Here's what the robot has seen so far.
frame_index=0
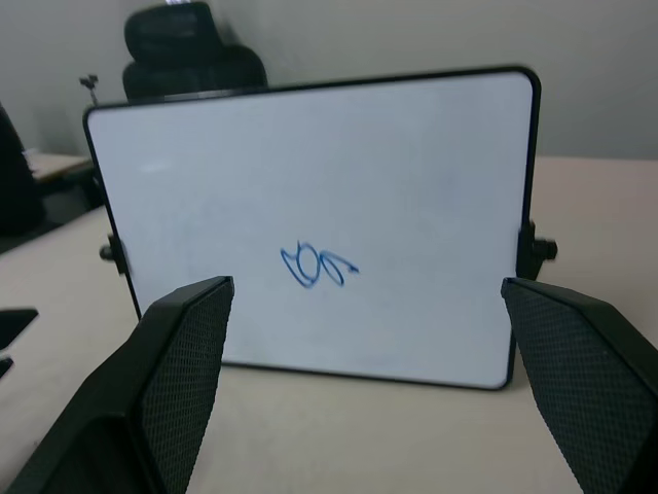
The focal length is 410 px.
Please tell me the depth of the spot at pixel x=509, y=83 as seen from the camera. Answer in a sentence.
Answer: I'd say 206 millimeters.
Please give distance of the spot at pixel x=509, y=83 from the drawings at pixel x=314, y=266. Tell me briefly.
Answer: 154 millimeters or so.
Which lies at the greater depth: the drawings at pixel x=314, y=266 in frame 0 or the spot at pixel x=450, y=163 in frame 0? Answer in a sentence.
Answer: The drawings at pixel x=314, y=266 in frame 0 is further away.
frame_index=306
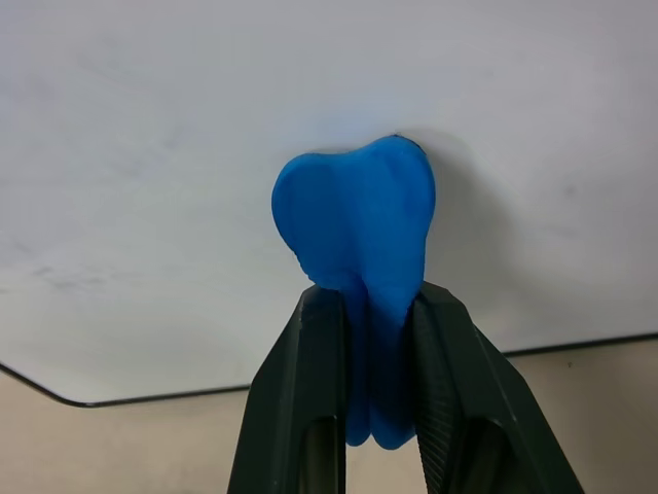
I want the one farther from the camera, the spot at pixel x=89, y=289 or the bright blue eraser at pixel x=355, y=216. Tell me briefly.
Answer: Farther: the spot at pixel x=89, y=289
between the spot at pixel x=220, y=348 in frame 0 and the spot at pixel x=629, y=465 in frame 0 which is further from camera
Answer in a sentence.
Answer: My answer is the spot at pixel x=220, y=348 in frame 0.
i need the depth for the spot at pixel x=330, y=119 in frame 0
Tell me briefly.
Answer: About 231 millimeters from the camera.
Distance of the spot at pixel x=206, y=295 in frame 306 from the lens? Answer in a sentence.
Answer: It's roughly 124 millimeters from the lens.
